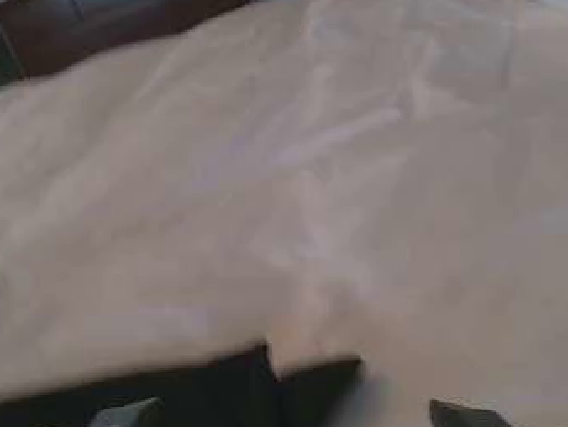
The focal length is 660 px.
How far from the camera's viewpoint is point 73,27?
304.0 cm

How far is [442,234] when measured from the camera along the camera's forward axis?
349mm

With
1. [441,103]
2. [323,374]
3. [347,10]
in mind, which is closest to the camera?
[323,374]

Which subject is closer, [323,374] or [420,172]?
[323,374]

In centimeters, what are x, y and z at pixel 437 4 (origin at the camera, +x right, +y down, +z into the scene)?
(19.0, -25.9, 84.4)

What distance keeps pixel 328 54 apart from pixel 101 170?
0.299 metres

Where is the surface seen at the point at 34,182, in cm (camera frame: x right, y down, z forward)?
(-27.7, -3.4, 72.7)

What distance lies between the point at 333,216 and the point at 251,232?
0.062m

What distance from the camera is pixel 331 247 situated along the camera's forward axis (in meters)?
0.385

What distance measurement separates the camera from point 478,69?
1.996ft

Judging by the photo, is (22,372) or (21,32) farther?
(21,32)

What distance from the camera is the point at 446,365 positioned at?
271 millimetres

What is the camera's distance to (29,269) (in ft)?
1.647

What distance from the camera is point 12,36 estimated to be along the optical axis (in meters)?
3.052

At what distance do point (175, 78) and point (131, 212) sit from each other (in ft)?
1.659

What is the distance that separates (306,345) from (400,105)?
31.6 cm

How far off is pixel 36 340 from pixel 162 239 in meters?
0.125

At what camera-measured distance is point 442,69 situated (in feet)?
2.018

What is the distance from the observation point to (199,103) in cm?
80.0

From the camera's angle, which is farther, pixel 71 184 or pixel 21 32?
pixel 21 32

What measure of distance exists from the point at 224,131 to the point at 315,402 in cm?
44.7

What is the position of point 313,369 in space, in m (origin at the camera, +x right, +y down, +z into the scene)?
(0.012, 0.066, 0.274)

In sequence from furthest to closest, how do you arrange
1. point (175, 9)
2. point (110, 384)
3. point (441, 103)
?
1. point (175, 9)
2. point (441, 103)
3. point (110, 384)
